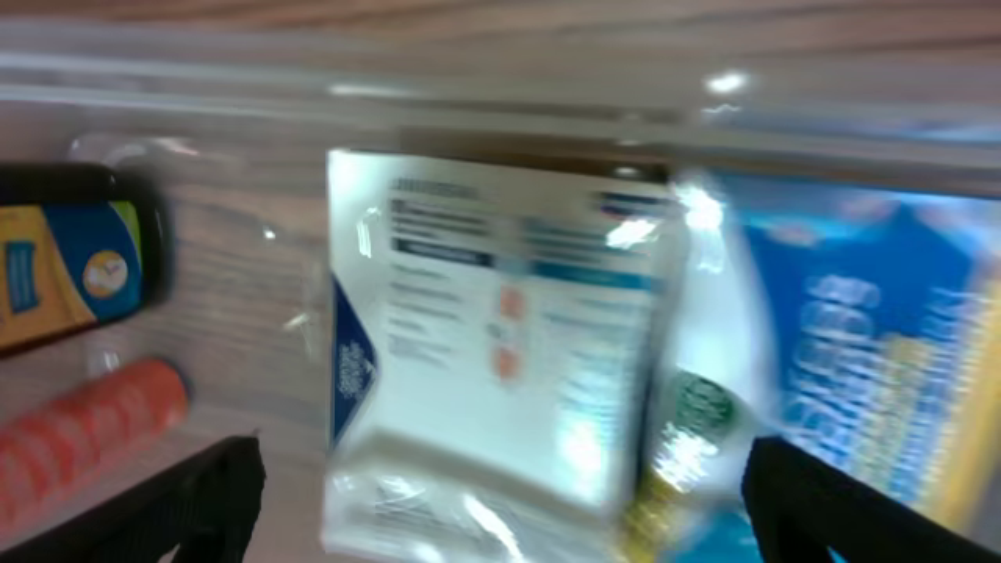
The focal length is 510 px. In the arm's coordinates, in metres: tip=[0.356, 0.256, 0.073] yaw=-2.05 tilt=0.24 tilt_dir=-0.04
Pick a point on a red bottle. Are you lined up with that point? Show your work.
Red bottle: at (94, 430)
Spot straight below the gripper: (508, 395)
Offset right in the image ~ -0.130 m
Offset up in the image ~ -0.025 m
Image right, in the arm's axes = (cos(yaw), sin(yaw)) = (cos(-2.05), sin(-2.05)) = (-0.461, -0.887)
Image up, in the arm's axes = (-sin(yaw), cos(yaw)) = (0.887, -0.461)
Move = offset right * image right + offset up * image up = -0.130 * (-0.461, -0.887) + (-0.025) * (0.887, -0.461) = (0.038, 0.127) m
Target = tip + move = (0.356, 0.256) + (0.038, 0.127) = (0.394, 0.383) m
Distance to move = sqrt(0.038**2 + 0.127**2) = 0.133 m
Lined up (within 0.02 m)? 0.133 >= 0.02, so no
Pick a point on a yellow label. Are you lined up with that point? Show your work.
Yellow label: at (57, 266)
Spot straight below the gripper: (508, 395)
Offset right in the image ~ -0.135 m
Offset up in the image ~ 0.027 m
Image right, in the arm's axes = (cos(yaw), sin(yaw)) = (cos(-2.05), sin(-2.05)) = (-0.461, -0.887)
Image up, in the arm's axes = (-sin(yaw), cos(yaw)) = (0.887, -0.461)
Move = offset right * image right + offset up * image up = -0.135 * (-0.461, -0.887) + 0.027 * (0.887, -0.461) = (0.086, 0.107) m
Target = tip + move = (0.356, 0.256) + (0.086, 0.107) = (0.442, 0.363) m
Distance to move = sqrt(0.086**2 + 0.107**2) = 0.137 m
Lined up (within 0.02 m)? 0.137 >= 0.02, so no
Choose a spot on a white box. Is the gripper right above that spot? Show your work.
White box: at (501, 344)
Spot straight below the gripper: (508, 395)
Offset right in the image ~ -0.002 m
Offset up in the image ~ 0.013 m
Image right, in the arm's axes = (cos(yaw), sin(yaw)) = (cos(-2.05), sin(-2.05)) = (-0.461, -0.887)
Image up, in the arm's axes = (-sin(yaw), cos(yaw)) = (0.887, -0.461)
Move = offset right * image right + offset up * image up = -0.002 * (-0.461, -0.887) + 0.013 * (0.887, -0.461) = (0.012, -0.004) m
Target = tip + move = (0.356, 0.256) + (0.012, -0.004) = (0.368, 0.252) m
Distance to move = sqrt(0.012**2 + (-0.004)**2) = 0.013 m
Lined up (within 0.02 m)? 0.013 < 0.02, so yes
